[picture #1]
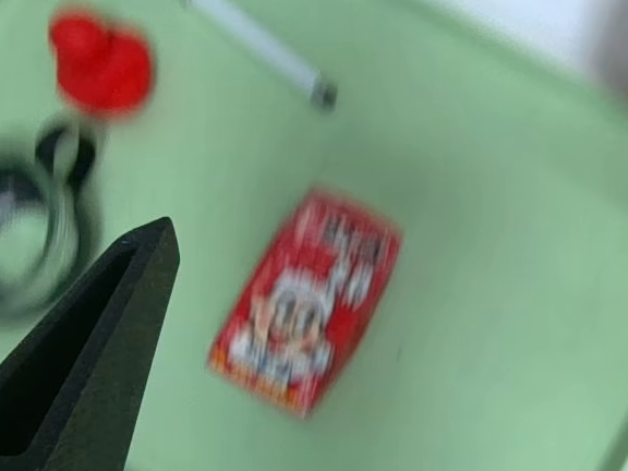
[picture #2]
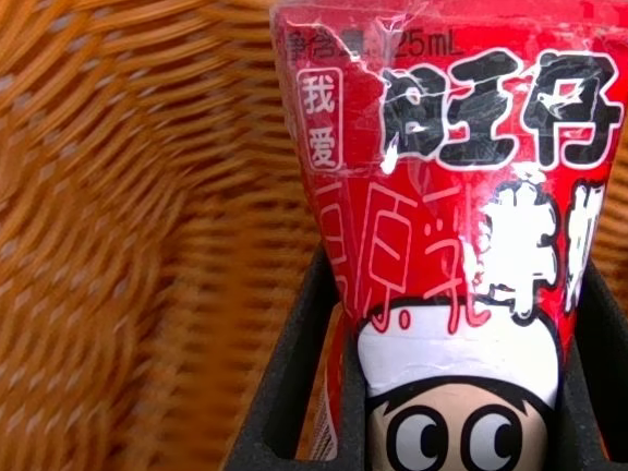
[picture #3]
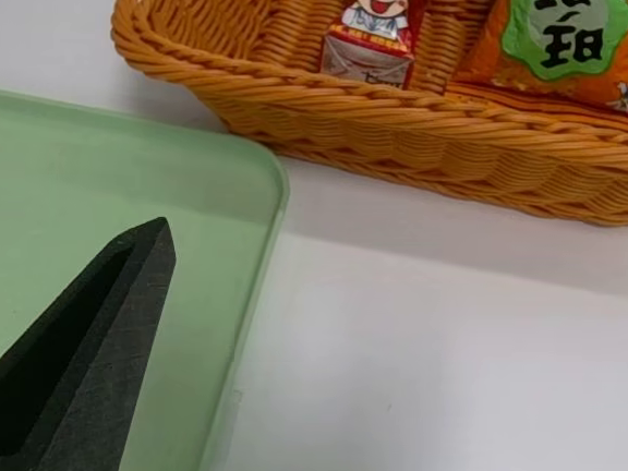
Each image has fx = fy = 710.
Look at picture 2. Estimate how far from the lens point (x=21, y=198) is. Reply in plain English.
Close to 146 mm.
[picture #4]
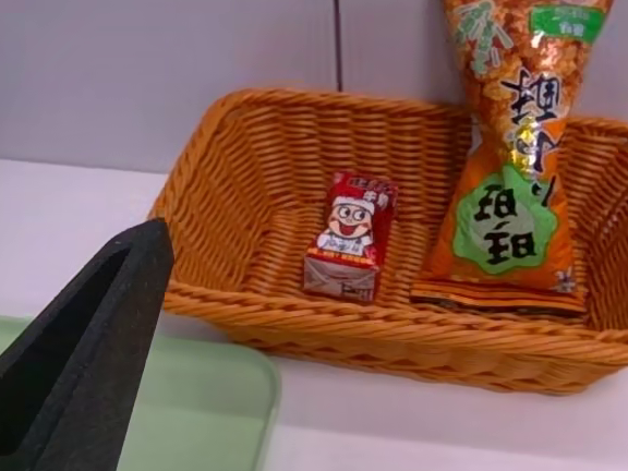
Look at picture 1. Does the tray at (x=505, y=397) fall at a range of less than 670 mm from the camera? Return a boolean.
true
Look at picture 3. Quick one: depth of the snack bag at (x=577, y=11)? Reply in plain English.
It's about 330 mm away.
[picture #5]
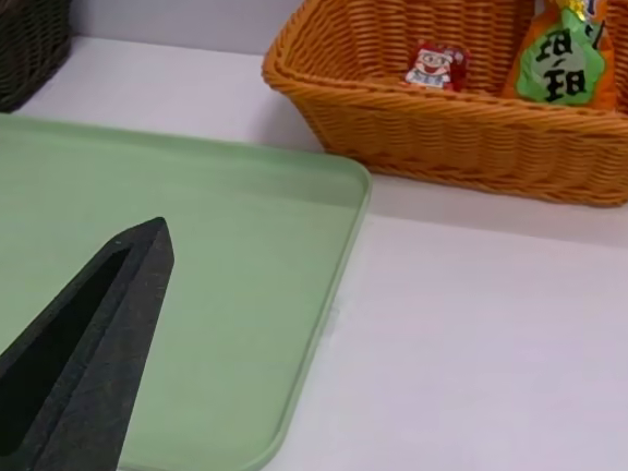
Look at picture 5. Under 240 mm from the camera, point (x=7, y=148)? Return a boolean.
false
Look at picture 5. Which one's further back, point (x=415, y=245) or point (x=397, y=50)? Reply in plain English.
Point (x=397, y=50) is further away.
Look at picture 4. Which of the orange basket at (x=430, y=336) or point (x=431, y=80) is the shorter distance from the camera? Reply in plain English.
Going with the orange basket at (x=430, y=336).
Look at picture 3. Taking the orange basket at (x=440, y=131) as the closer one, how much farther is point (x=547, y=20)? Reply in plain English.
Something like 59 mm.
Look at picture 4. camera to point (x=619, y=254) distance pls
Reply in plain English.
Maybe 421 mm.
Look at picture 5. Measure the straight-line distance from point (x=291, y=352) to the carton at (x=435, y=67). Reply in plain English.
Looks like 252 mm.
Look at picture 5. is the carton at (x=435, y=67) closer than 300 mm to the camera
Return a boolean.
false
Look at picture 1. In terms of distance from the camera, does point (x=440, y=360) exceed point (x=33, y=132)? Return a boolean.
false
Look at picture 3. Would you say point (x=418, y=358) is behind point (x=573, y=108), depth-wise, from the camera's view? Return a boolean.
false
